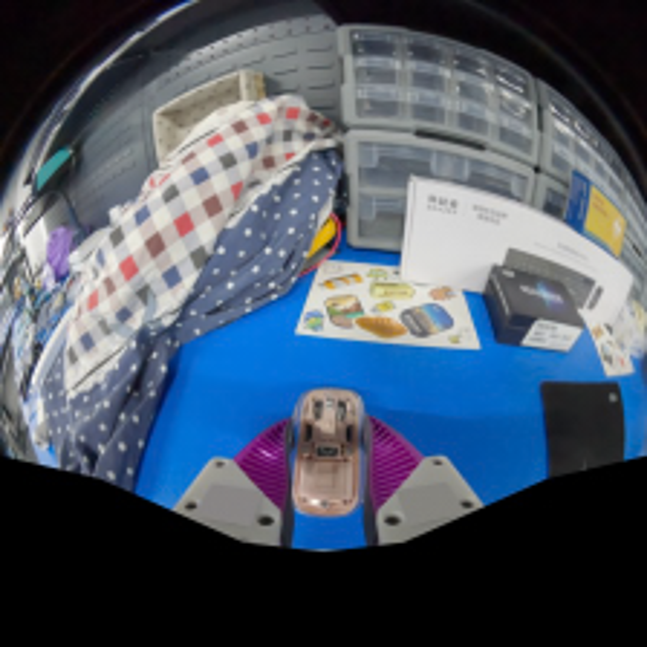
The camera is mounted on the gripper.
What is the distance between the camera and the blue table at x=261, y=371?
250 millimetres.

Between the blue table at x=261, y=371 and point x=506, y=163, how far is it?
416 millimetres.

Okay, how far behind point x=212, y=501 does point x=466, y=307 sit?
226 millimetres.

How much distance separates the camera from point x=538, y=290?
234 millimetres.

